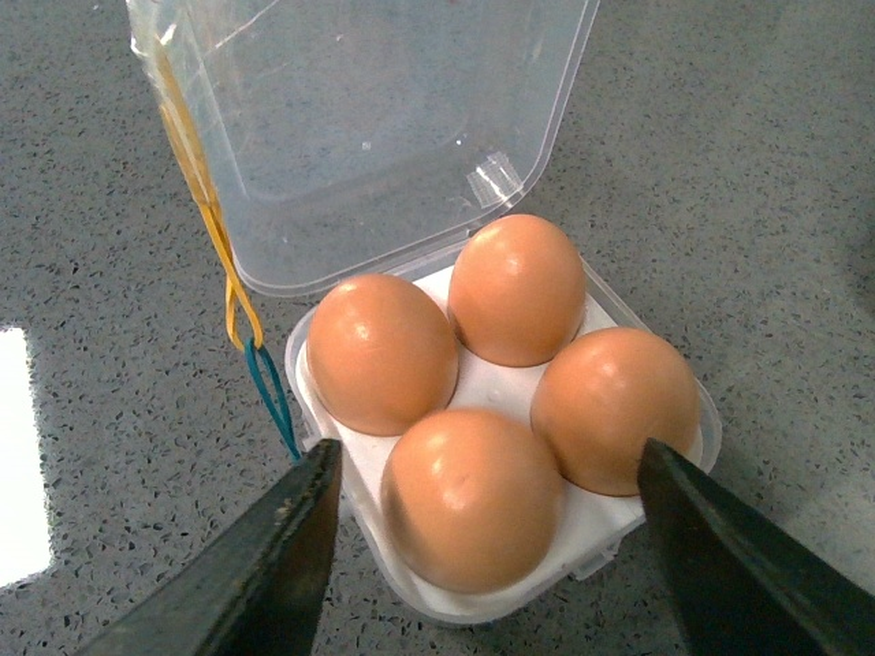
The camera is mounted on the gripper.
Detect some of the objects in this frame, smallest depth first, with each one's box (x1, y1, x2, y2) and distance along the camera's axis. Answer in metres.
- orange ball: [381, 409, 565, 593], 0.111 m
- orange ball: [530, 328, 700, 496], 0.127 m
- orange ball: [306, 275, 458, 436], 0.132 m
- orange ball: [448, 215, 587, 366], 0.149 m

